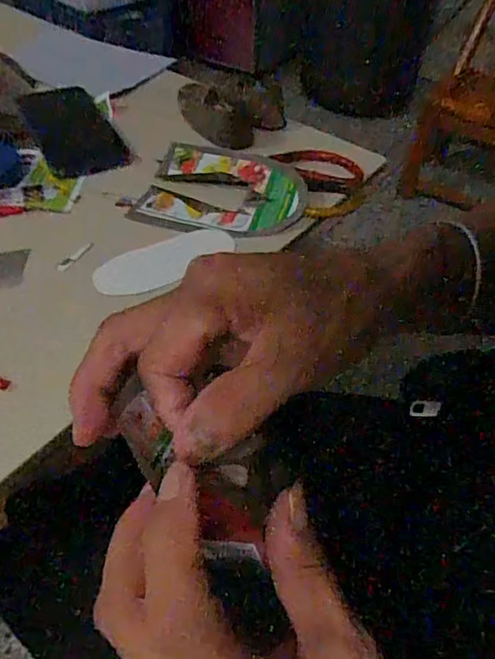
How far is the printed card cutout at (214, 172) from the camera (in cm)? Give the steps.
Endpoints: (153, 182), (307, 204)
Physical span ~ 14.9 cm
Apparent span = sqrt((307 - 153)**2 + (204 - 182)**2) = 156 px
Focal length ~ 540 px
Distance = focal length * physical span / apparent span = 540 * 14.9 / 156 = 51.6 cm
